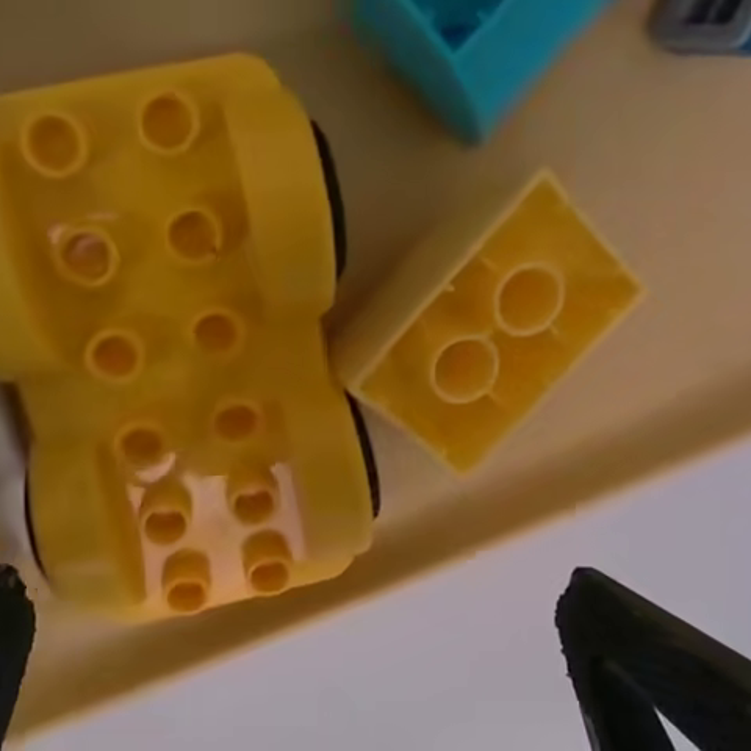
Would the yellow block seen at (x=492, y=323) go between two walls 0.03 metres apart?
nope

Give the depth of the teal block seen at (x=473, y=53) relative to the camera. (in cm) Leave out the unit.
9

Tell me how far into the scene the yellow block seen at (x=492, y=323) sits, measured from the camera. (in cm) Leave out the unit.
11

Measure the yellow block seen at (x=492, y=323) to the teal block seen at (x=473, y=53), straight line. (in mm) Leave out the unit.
43

